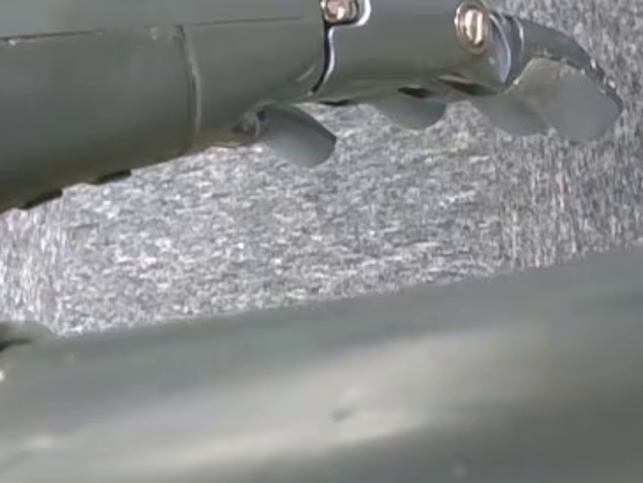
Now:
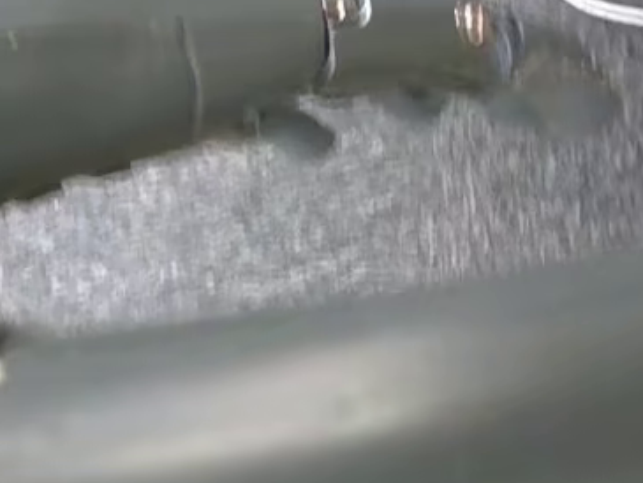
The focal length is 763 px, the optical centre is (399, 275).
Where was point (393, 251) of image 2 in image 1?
[473, 249]
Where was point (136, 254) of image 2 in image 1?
[204, 232]
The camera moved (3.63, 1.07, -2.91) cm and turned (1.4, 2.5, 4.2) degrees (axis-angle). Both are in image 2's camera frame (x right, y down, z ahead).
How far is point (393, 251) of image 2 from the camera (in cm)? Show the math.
In image 1: (473, 249)
Lens distortion: small
Without the rotation = (473, 249) rotated by (-1.4, -2.5, -4.2) degrees = (438, 264)
Disparity in x = 438 - 393 = 45 px
Pixels from centre = 438 - 399 = 39 px
Depth = (focal length * move right - pixels from centre * move ahead) / disparity = (763 * 3.63 - 39 * (-2.91)) / 45 = (2769.69 - (-113.49)) / 45 = 2883.18 / 45 = 64.1 cm
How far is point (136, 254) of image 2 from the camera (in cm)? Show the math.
In image 1: (204, 232)
Lens distortion: small
Without the rotation = (204, 232) rotated by (-1.4, -2.5, -4.2) degrees = (166, 266)
Disparity in x = 166 - 136 = 30 px
Pixels from centre = 166 - 399 = -233 px
Depth = (focal length * move right - pixels from centre * move ahead) / disparity = (763 * 3.63 - (-233) * (-2.91)) / 30 = (2769.69 - 678.03) / 30 = 2091.66 / 30 = 69.7 cm
